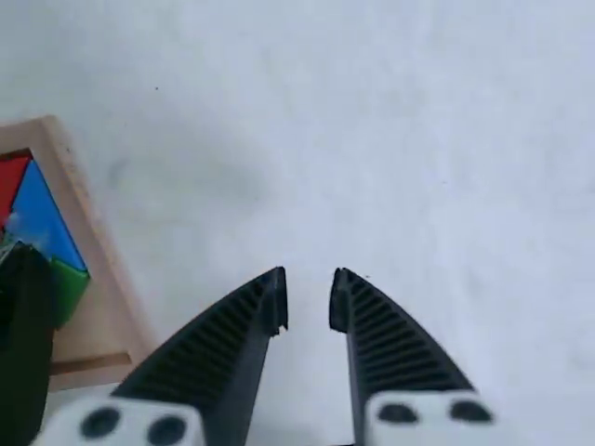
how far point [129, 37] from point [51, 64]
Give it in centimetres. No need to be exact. 3 centimeters
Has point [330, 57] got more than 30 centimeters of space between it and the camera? nope
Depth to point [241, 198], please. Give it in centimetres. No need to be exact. 16 centimeters
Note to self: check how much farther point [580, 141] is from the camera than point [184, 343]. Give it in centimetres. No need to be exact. 5 centimeters
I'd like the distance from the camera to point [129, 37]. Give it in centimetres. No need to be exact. 14 centimeters
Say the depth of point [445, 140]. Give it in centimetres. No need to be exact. 15 centimeters
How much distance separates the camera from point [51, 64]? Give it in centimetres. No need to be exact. 15 centimeters
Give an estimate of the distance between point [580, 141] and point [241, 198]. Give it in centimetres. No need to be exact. 12 centimeters
